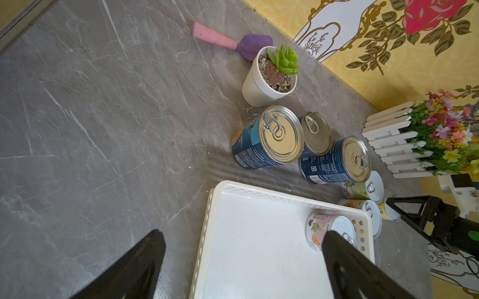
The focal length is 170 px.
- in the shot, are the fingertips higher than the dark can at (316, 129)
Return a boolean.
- False.
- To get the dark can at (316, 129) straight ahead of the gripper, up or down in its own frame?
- Move the gripper down.
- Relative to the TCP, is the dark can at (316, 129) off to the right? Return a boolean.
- True
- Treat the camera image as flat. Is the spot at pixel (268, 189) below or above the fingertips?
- In the camera image, the spot at pixel (268, 189) is above the fingertips.
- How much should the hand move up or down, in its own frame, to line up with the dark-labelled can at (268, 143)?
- Move the gripper 2.0 cm down.
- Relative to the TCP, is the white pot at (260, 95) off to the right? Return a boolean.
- True
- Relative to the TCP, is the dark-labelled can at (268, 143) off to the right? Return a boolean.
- True
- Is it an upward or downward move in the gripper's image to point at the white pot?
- Shift up, then it points at the white pot.
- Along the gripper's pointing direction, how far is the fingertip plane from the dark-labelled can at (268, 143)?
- Something like 15.5 cm.
